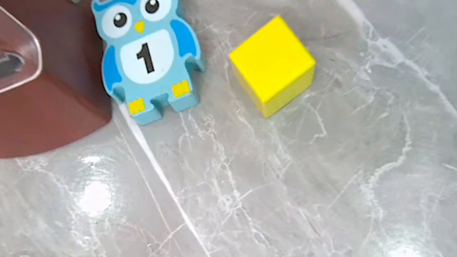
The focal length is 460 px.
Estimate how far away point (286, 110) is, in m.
0.24
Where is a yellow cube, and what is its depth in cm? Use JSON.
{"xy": [272, 64], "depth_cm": 21.7}
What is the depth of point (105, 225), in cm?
26.1
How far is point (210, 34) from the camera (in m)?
0.26
